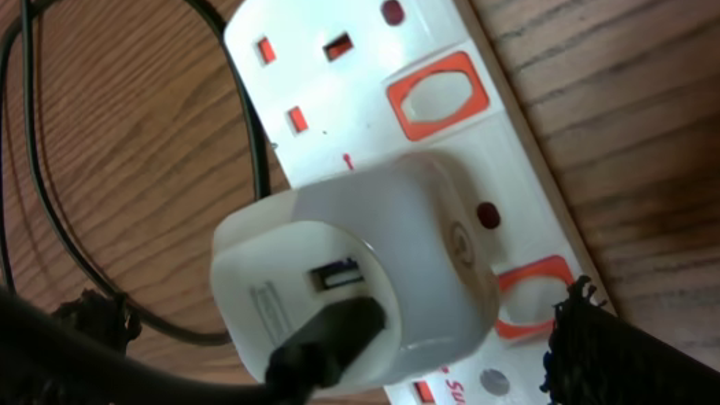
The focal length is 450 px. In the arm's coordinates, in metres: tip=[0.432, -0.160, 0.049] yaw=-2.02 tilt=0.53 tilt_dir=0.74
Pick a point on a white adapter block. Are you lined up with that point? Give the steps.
White adapter block: at (373, 253)
Where the gripper would land: (340, 319)
Gap right in the image ~ 0.009 m
Gap up in the image ~ 0.019 m
Image right, in the arm's axes = (cos(yaw), sin(yaw)) = (cos(-2.02), sin(-2.02)) = (-0.434, -0.901)
Image up, in the arm's axes = (-sin(yaw), cos(yaw)) = (0.901, -0.434)
Move = gap right * image right + gap up * image up = 0.009 * (-0.434, -0.901) + 0.019 * (0.901, -0.434) = (0.013, -0.016) m
Target = tip + move = (0.432, -0.160) + (0.013, -0.016) = (0.445, -0.176) m
Length of the move = sqrt(0.013**2 + (-0.016)**2) = 0.021 m
Lined up (within 0.02 m)? 0.021 >= 0.02, so no
